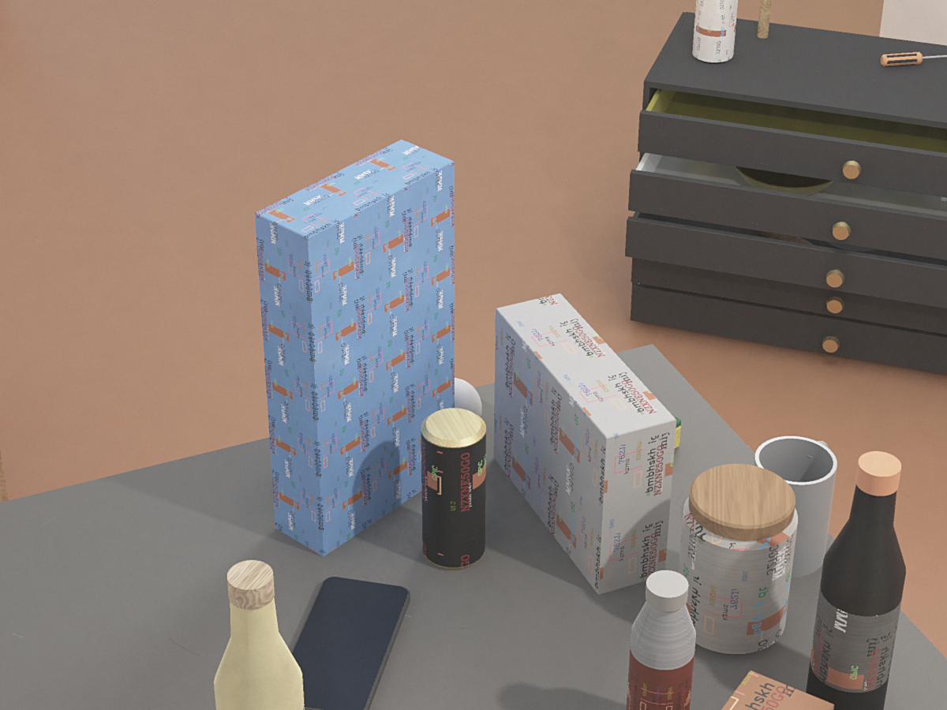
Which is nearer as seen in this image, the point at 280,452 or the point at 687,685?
the point at 687,685

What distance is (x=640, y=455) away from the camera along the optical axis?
154.1 cm

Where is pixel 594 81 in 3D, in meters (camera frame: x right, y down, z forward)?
(0.253, -0.571, 4.054)

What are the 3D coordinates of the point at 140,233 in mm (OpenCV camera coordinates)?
(-603, -221, 3519)

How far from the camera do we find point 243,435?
3.00 metres

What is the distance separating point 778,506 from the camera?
149.2 cm

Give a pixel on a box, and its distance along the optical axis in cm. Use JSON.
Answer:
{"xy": [582, 442], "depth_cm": 156.2}

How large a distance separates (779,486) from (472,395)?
1.155ft

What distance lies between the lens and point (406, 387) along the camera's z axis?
5.394 ft

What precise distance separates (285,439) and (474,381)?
60.04 inches

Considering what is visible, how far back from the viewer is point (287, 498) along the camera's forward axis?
1.64 meters

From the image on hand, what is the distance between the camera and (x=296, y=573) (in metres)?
1.63

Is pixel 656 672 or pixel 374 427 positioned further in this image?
pixel 374 427

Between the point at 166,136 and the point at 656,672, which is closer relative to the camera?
the point at 656,672

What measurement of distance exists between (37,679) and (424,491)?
343 millimetres

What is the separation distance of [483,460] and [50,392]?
1656mm

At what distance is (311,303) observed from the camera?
1.50m

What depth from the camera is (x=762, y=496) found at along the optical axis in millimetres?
1502
